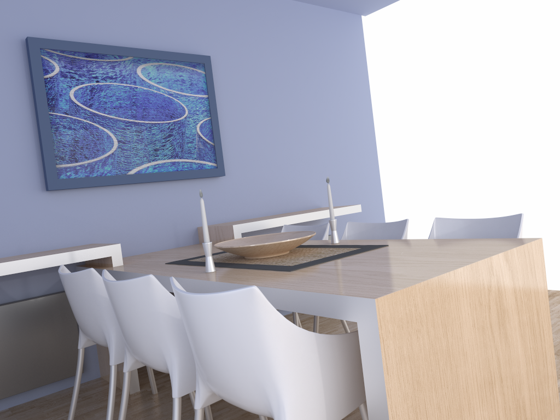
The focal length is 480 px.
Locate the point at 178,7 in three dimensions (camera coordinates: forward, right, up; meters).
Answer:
(3.55, -0.74, 1.48)

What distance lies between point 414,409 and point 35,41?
282 centimetres

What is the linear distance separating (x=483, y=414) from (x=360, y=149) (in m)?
3.50

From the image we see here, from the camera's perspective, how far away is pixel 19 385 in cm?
269

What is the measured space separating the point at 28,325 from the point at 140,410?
0.85 meters

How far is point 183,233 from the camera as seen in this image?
11.4 ft

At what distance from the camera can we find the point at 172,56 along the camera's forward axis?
3420 millimetres

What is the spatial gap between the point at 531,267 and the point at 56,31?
9.56 ft

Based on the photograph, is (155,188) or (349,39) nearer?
(155,188)

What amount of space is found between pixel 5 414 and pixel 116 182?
4.74 feet

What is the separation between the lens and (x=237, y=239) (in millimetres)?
2525

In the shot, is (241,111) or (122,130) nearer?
(122,130)

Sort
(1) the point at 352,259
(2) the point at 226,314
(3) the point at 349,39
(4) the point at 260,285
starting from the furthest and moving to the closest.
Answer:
(3) the point at 349,39
(1) the point at 352,259
(4) the point at 260,285
(2) the point at 226,314

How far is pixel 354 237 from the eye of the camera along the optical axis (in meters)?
2.88

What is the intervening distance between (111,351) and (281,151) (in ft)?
7.95

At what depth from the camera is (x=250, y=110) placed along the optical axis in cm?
393

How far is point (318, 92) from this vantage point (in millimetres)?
4440

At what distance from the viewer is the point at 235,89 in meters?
3.84

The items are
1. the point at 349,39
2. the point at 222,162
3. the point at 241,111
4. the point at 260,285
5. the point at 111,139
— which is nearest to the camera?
the point at 260,285

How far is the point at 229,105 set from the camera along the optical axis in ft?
12.5

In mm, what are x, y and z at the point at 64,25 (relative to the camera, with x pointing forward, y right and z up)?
(3029, -1344, 1150)

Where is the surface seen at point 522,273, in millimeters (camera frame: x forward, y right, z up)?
(1721, 860, -226)
